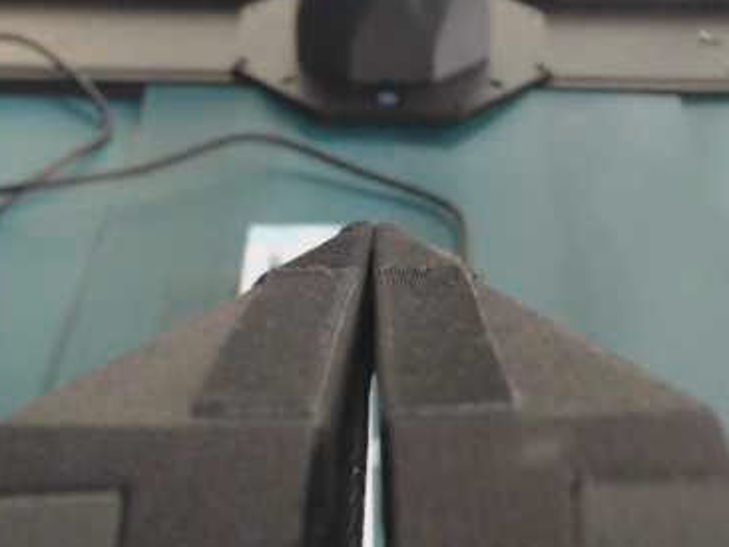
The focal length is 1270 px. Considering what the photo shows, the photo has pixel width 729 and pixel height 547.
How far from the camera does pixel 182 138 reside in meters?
0.713

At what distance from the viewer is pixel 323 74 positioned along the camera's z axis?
74.6 centimetres

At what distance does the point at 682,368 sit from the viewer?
54.8 centimetres

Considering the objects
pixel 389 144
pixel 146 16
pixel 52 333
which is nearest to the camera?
pixel 52 333

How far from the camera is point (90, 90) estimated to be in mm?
753

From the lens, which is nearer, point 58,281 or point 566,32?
point 58,281

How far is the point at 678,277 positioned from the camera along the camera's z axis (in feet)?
1.983

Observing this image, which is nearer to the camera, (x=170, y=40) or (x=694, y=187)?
(x=694, y=187)

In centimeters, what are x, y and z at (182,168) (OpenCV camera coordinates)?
(-9.9, -5.7, 69.0)

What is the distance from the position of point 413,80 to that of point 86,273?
232 millimetres

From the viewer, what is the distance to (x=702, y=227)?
0.641 m

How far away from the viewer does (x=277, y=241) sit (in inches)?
24.74

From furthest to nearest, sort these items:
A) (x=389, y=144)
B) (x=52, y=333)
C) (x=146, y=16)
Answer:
(x=146, y=16) → (x=389, y=144) → (x=52, y=333)

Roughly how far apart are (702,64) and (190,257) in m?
0.372

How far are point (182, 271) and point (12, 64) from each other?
0.845 feet

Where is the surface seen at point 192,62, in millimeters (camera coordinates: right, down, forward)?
(-108, -132, 791)

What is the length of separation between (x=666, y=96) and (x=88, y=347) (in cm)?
39.1

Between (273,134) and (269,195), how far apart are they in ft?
0.205

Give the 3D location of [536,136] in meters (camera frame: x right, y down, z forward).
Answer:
(0.099, -0.079, 0.721)

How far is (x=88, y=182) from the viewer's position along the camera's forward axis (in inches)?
26.63

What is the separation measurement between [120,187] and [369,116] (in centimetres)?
14.5

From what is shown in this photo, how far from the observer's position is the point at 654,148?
71.0cm
